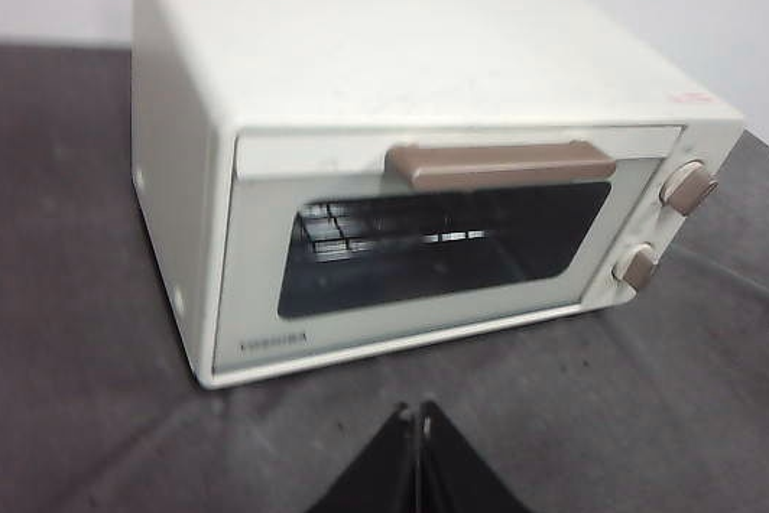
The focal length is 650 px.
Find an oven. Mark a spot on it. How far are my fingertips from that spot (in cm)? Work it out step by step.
Where the fingertips would meet: at (423, 422), depth ≈ 12.3 cm
Oven: at (424, 75), depth ≈ 35.7 cm
Forward = object depth − fingertip depth = 35.7 − 12.3 = 23.4 cm
Right of the fingertips ≈ 0.2 cm
Down from the fingertips ≈ -13.3 cm
Distance = √(forward² + right² + down²) = √(23.4² + 0.2² + (-13.3)²) = 26.9 cm
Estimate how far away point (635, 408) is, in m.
0.508
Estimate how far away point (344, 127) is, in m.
0.302
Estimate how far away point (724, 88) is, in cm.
130.3
